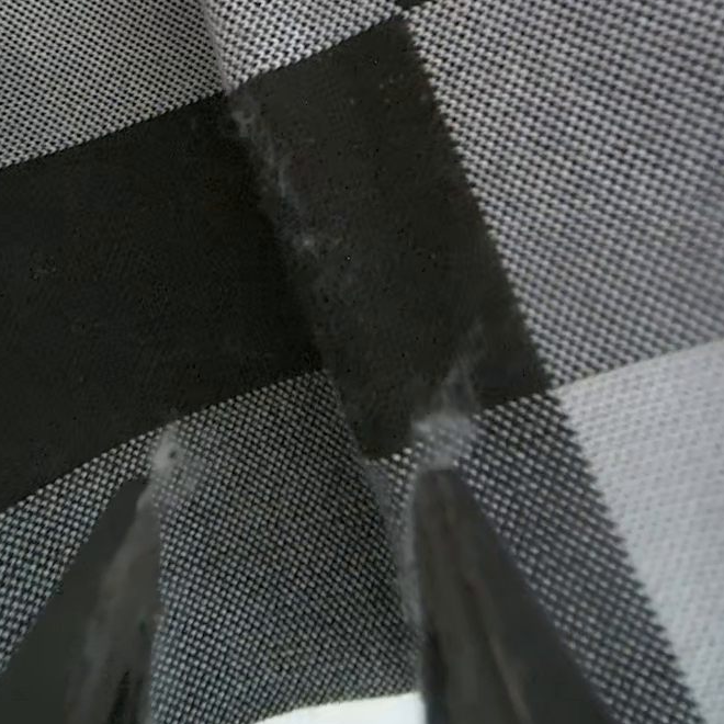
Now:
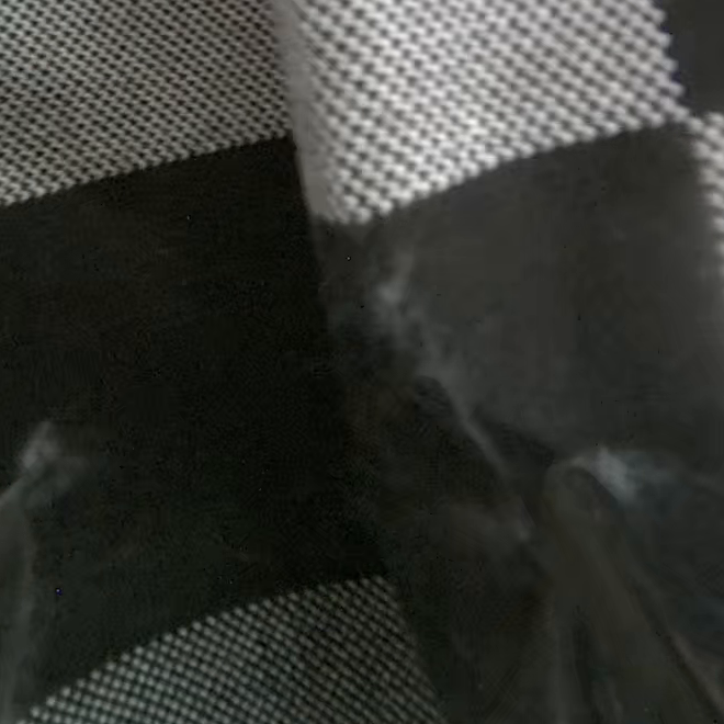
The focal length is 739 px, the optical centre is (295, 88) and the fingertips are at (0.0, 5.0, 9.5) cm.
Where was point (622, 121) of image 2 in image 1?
[371, 19]
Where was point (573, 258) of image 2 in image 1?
[361, 102]
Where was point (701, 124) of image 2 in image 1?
[408, 13]
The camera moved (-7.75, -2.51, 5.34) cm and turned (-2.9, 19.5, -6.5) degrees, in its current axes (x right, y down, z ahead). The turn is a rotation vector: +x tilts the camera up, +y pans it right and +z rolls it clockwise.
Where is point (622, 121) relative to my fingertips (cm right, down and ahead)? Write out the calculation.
In image 1: (371, 19)
Lens distortion: small
Corrected for the turn = (371, 19) rotated by (2.9, -19.5, 6.5) degrees = (126, -26)
Disparity in x = 126 - 622 = -496 px
Pixels from centre = 126 - 295 = -169 px
Depth = (focal length * move right - pixels from centre * move ahead) / disparity = (739 * (-7.75) - (-169) * 5.34) / (-496) = (-5727.25 - (-902.46)) / (-496) = -4824.79 / (-496) = 9.7 cm
Right of the camera = (x - centre x) * depth / focal length = (622 - 295) * 9.7 / 739 = 4.3 cm
Down from the camera = (y - centre y) * depth / focal length = (121 - 88) * 9.7 / 739 = 0.4 cm
From the fingertips = (right, down, depth) - fingertips = (4.3, 0.4, 9.7) - (0.0, 5.0, 9.5) = (4.3, -4.6, 0.2) cm
Between the fingers? no
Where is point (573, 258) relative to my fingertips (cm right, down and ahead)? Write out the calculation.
In image 1: (361, 102)
Lens distortion: small
Corrected for the turn = (361, 102) rotated by (2.9, -19.5, 6.5) degrees = (106, 57)
Disparity in x = 106 - 573 = -467 px
Pixels from centre = 106 - 295 = -189 px
Depth = (focal length * move right - pixels from centre * move ahead) / disparity = (739 * (-7.75) - (-189) * 5.34) / (-467) = (-5727.25 - (-1009.26)) / (-467) = -4717.99 / (-467) = 10.1 cm
Right of the camera = (x - centre x) * depth / focal length = (573 - 295) * 10.1 / 739 = 3.8 cm
Down from the camera = (y - centre y) * depth / focal length = (258 - 88) * 10.1 / 739 = 2.3 cm
From the fingertips = (right, down, depth) - fingertips = (3.8, 2.3, 10.1) - (0.0, 5.0, 9.5) = (3.8, -2.7, 0.6) cm
Between the fingers? no
